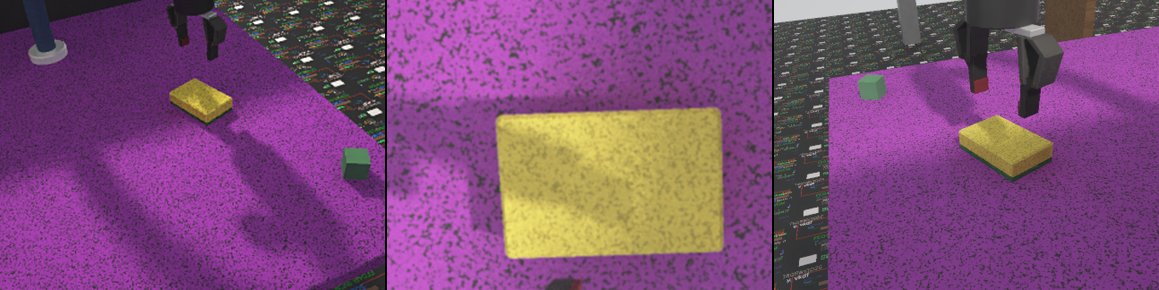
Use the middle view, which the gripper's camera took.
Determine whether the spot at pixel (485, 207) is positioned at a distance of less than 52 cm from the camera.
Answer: yes
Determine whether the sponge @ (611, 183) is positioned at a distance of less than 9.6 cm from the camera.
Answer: no
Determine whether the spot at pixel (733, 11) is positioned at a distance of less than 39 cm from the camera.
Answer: yes
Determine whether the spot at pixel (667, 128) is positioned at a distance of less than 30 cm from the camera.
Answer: yes
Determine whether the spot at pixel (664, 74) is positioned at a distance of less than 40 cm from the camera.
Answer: yes
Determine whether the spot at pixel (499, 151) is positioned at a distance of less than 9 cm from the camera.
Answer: no
